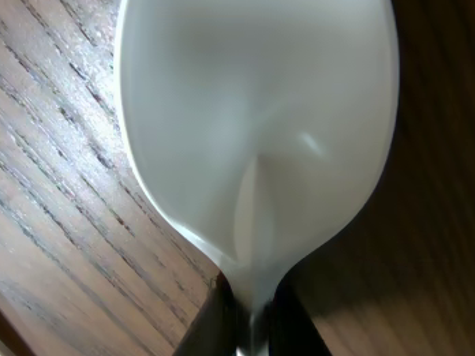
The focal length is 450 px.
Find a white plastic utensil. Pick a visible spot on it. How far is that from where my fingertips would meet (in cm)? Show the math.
Where the fingertips would meet: at (242, 311), depth ~ 9.5 cm
White plastic utensil: at (258, 51), depth ~ 6.1 cm
Forward = object depth - fingertip depth = 6.1 - 9.5 = -3.4 cm
Right of the fingertips ~ 0.3 cm
Down from the fingertips ~ -4.8 cm
Distance = sqrt(forward**2 + right**2 + down**2) = sqrt((-3.4)**2 + 0.3**2 + (-4.8)**2) = 5.9 cm
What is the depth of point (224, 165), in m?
0.071
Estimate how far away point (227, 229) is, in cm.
7.9
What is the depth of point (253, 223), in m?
0.078
